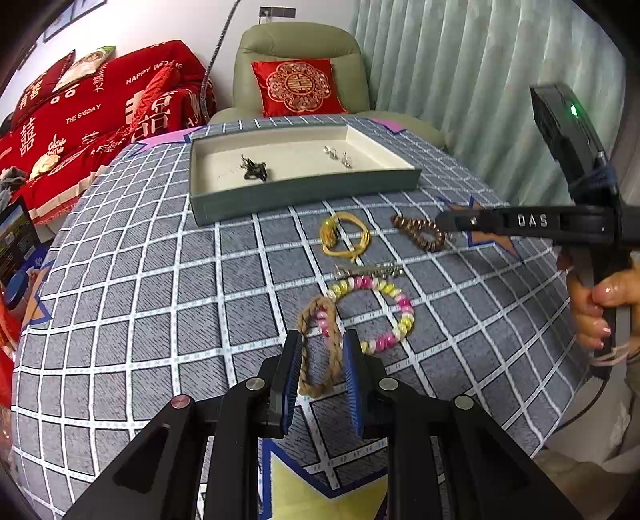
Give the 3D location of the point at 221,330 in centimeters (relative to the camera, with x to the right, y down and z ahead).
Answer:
(-7.0, 3.8, 15.7)

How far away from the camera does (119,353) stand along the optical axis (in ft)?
0.422

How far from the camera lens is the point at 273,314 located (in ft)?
0.560

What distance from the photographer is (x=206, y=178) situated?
0.286m

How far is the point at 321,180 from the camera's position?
0.246 m

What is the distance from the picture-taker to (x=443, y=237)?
0.234 m

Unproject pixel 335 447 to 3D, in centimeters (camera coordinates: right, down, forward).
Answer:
(0.7, 9.8, 11.5)

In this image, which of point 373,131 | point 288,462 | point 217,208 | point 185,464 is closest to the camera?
point 185,464

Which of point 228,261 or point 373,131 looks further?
point 373,131

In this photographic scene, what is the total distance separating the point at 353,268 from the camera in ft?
0.675

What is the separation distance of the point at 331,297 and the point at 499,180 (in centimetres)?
91.9

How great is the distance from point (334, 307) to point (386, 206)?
0.160 meters

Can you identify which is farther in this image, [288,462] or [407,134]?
[407,134]

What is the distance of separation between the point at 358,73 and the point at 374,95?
0.188 m

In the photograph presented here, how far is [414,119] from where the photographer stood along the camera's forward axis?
909 millimetres

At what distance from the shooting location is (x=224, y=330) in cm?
15.7

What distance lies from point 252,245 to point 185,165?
23.7 cm

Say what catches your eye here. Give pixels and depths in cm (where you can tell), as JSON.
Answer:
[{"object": "grey rectangular tray", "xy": [304, 192], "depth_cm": 25.0}, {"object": "tan braided rope bracelet", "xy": [320, 352]}]
